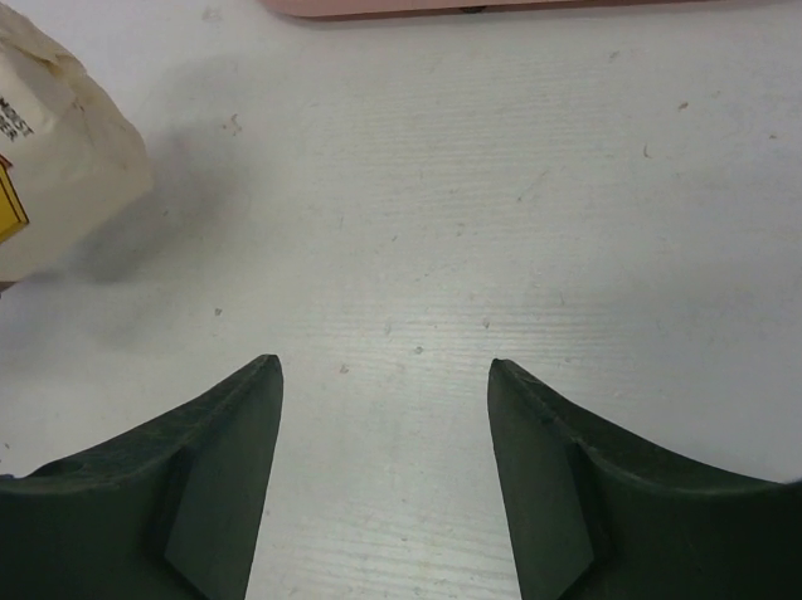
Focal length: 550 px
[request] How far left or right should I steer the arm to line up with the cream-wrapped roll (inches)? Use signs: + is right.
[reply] -6.5
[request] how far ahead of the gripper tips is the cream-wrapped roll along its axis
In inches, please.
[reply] 4.6
